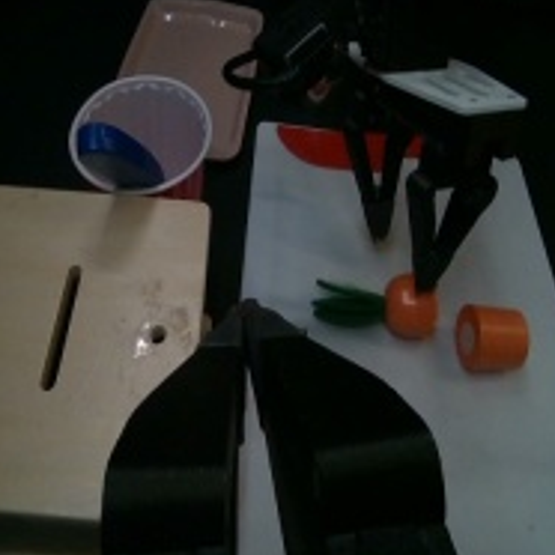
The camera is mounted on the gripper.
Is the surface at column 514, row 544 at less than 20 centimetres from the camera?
no
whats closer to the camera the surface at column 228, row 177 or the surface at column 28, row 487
surface at column 28, row 487
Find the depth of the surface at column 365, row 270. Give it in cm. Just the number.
41.9
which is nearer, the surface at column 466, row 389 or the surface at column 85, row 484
surface at column 85, row 484
